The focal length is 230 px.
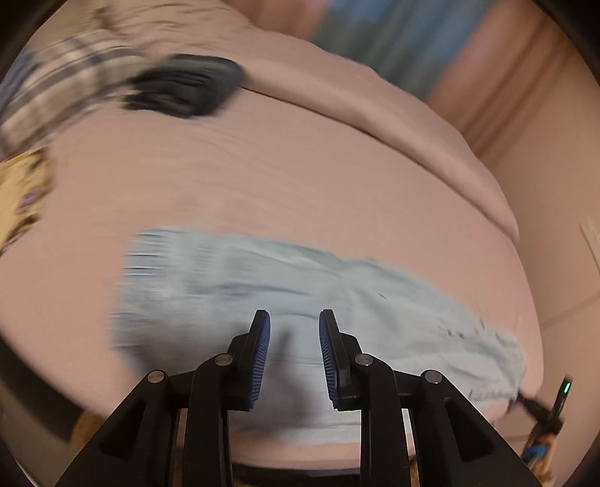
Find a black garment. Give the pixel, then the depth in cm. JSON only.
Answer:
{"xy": [187, 89], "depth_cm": 27.9}

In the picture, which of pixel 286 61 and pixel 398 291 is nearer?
pixel 398 291

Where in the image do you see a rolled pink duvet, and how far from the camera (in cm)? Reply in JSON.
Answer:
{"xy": [375, 112], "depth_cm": 46.9}

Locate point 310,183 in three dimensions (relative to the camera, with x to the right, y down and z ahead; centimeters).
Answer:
(1.8, -9.9, 31.9)

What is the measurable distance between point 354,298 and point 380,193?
21.7cm

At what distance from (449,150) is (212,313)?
2.348 ft

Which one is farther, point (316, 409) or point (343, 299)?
point (343, 299)

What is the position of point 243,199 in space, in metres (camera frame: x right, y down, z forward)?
(-0.064, -0.063, 0.263)

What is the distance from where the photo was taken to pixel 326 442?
0.516ft

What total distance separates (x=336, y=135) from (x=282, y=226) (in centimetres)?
29.4

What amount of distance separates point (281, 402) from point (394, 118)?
0.623 meters

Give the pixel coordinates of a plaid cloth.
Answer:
[56, 82]

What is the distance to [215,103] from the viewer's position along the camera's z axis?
1.055 ft

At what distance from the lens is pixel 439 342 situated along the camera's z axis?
245 mm

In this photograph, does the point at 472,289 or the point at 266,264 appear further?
the point at 472,289

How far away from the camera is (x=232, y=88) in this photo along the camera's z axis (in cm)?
33.8

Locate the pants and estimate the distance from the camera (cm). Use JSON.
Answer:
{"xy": [284, 299], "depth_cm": 20.8}

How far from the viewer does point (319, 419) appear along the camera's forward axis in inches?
6.51

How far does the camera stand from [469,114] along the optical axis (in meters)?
0.813

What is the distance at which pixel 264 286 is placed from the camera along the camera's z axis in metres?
0.208

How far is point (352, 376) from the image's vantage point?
7.4 centimetres
